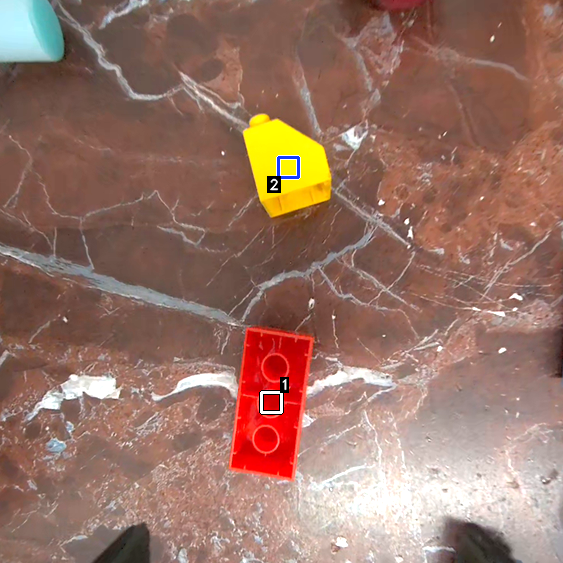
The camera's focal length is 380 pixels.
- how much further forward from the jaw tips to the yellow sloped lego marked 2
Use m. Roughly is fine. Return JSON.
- {"result_m": 0.11}
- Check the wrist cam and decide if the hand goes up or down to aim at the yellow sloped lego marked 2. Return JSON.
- {"result": "up"}
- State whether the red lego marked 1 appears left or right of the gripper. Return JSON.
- {"result": "left"}
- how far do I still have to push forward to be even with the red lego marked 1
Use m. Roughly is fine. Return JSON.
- {"result_m": 0.08}
